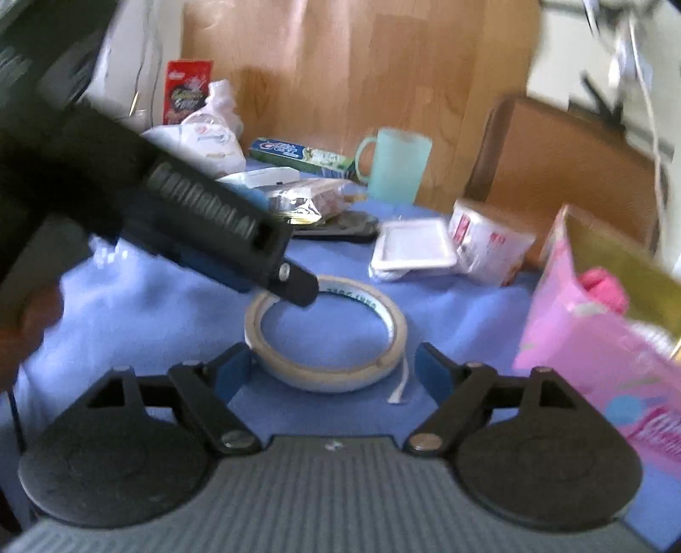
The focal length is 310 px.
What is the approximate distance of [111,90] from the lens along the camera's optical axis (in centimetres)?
57.1

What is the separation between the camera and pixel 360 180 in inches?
19.24

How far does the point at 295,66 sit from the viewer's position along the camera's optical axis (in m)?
0.503

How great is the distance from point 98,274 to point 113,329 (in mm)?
65

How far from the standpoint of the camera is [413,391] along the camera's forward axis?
0.494 feet

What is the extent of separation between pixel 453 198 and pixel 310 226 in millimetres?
302

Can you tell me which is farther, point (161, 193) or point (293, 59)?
point (293, 59)

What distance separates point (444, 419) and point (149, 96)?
0.941 m

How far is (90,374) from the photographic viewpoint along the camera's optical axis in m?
0.121

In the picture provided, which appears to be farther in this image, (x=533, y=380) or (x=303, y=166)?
(x=303, y=166)

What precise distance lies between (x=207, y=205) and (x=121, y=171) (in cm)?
2.6

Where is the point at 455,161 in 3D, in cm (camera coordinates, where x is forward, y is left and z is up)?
(46.1, -19.9, 17.9)

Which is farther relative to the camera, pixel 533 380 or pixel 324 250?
pixel 324 250

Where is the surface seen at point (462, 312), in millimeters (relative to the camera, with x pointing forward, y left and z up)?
(212, -93, -28)

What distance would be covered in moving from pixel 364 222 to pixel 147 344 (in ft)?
0.703

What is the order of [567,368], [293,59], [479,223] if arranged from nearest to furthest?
[567,368] < [479,223] < [293,59]

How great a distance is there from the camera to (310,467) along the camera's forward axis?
0.161 ft

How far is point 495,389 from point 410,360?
91 millimetres

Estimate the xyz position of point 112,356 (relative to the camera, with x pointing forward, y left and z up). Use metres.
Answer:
(0.135, 0.116, -0.044)

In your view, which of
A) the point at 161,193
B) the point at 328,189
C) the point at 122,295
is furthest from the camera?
the point at 328,189

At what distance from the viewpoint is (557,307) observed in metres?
0.143

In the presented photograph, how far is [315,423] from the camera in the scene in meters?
0.130

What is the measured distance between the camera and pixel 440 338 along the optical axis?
0.608 feet
